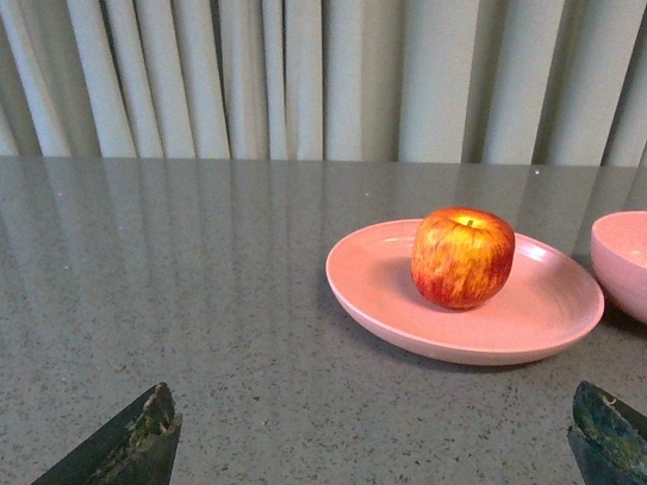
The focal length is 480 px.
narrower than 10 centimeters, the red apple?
Yes

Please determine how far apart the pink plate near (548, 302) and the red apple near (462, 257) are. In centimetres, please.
9.4 centimeters

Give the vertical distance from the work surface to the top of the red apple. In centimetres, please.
6.7 centimeters

